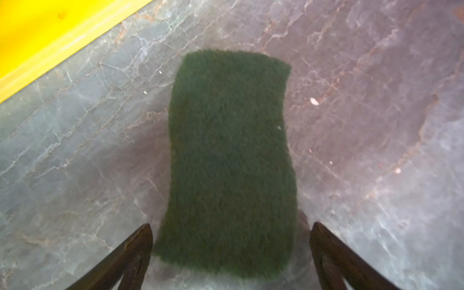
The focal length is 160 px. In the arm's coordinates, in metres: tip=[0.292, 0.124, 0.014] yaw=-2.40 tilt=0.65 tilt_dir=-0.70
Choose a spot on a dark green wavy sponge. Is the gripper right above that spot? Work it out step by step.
Dark green wavy sponge: at (228, 230)
Going straight down, the gripper lands at: (227, 230)
Gap right in the picture: about 0.001 m
Gap up in the picture: about 0.001 m
Picture right, in the arm's axes = (cos(yaw), sin(yaw)) = (cos(-2.40), sin(-2.40)) = (-0.737, -0.675)
Picture up, in the arm's axes = (-sin(yaw), cos(yaw)) = (0.675, -0.737)
Move = gap right * picture right + gap up * picture up = 0.001 * (-0.737, -0.675) + 0.001 * (0.675, -0.737) = (0.000, -0.001) m
Target = tip + move = (0.292, 0.124) + (0.000, -0.001) = (0.292, 0.123) m
Distance to move = sqrt(0.000^2 + (-0.001)^2) = 0.001 m
Lined up (within 0.02 m)? 0.001 < 0.02, so yes
